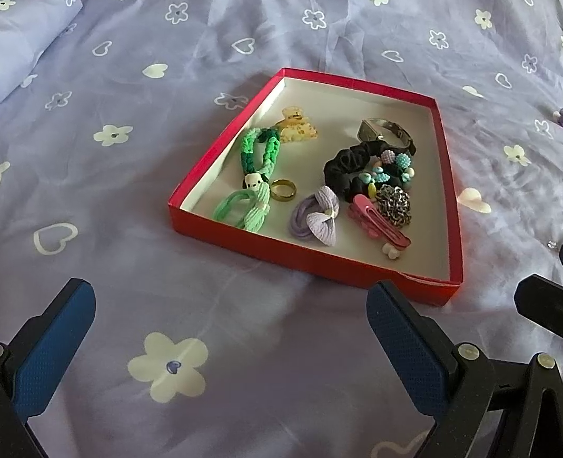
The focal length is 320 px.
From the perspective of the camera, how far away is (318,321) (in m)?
0.194

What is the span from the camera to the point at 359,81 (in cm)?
38.5

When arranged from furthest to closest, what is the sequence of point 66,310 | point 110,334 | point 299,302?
point 299,302, point 110,334, point 66,310

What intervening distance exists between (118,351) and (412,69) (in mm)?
511

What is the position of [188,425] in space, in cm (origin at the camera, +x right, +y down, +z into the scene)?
(-4.1, 9.8, 13.5)

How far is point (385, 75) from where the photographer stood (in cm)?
42.8

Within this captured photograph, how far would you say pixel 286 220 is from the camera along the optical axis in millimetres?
252

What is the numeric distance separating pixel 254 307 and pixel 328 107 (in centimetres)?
28.0

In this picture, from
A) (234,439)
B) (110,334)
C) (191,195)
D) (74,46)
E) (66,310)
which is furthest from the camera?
(74,46)

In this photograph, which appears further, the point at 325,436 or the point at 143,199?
the point at 143,199

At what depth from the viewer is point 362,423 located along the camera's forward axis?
14.0cm

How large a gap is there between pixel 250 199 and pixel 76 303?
0.555 ft

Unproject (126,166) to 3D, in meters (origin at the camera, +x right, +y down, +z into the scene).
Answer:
(-0.144, -0.056, 0.275)

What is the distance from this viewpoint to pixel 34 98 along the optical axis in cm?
34.5

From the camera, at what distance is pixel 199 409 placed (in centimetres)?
14.3

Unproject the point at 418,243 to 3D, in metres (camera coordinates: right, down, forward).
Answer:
(0.109, 0.013, 0.242)

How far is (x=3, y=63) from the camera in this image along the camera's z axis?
0.995 ft

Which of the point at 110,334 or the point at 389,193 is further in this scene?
the point at 389,193

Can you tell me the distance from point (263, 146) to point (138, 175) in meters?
0.124

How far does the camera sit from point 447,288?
0.188 metres

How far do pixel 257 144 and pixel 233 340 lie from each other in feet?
0.661

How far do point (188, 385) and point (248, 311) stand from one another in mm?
58

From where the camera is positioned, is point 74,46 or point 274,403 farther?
point 74,46
